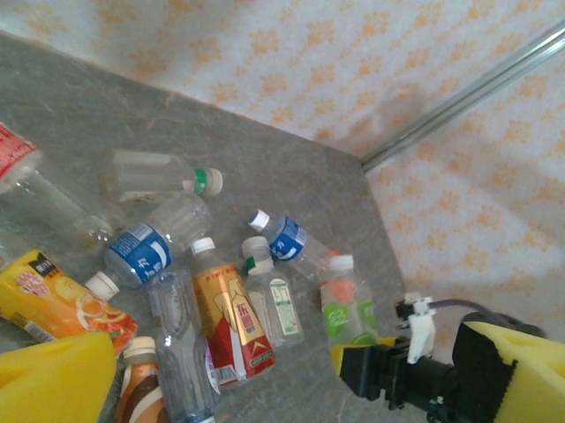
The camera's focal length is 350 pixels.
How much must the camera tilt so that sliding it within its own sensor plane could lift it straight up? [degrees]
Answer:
40°
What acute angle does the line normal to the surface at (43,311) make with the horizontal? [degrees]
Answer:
57°
